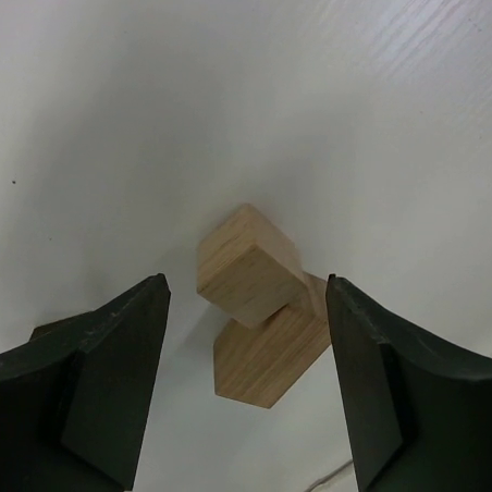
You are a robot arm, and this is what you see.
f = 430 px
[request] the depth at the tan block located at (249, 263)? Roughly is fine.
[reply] about 0.15 m
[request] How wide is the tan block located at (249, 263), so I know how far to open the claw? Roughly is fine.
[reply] about 0.04 m
